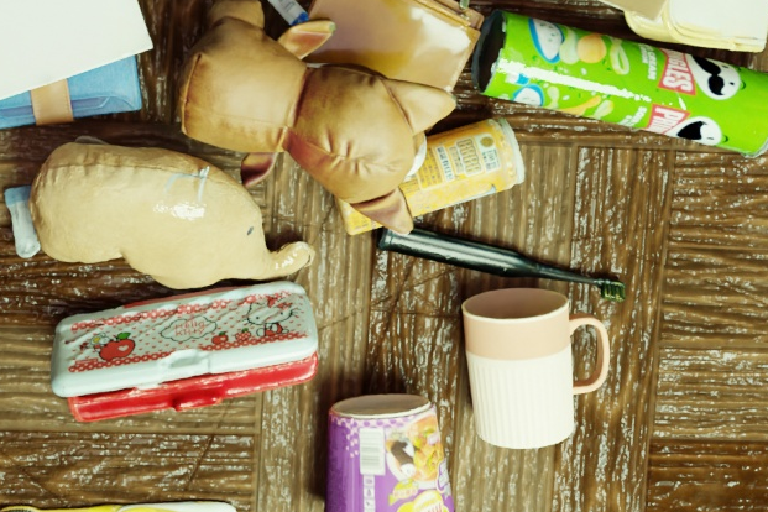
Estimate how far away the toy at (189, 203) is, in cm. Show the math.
Edge pixels: (30, 187), (313, 255)
Real size ~ 22.0 cm
Size in the image = sqrt((313 - 30)**2 + (255 - 187)**2) = 291 px
Focal length ~ 1130 px
Distance from the camera = focal length * real size / size in the image = 1130 * 22.0 / 291 = 85.4 cm
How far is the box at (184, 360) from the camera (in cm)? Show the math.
Edge pixels: (50, 376), (317, 329)
Real size ~ 20.8 cm
Size in the image = sqrt((317 - 50)**2 + (376 - 329)**2) = 271 px
Distance from the camera = focal length * real size / size in the image = 1130 * 20.8 / 271 = 86.7 cm
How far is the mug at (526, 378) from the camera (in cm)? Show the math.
Edge pixels: (533, 287), (533, 448)
Real size ~ 12.8 cm
Size in the image = 448 - 287 = 161 px
Distance from the camera = focal length * real size / size in the image = 1130 * 12.8 / 161 = 89.8 cm
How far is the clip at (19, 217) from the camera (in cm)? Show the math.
Edge pixels: (15, 186), (28, 258)
Real size ~ 5.7 cm
Size in the image = sqrt((28 - 15)**2 + (258 - 186)**2) = 73 px
Distance from the camera = focal length * real size / size in the image = 1130 * 5.7 / 73 = 88.2 cm
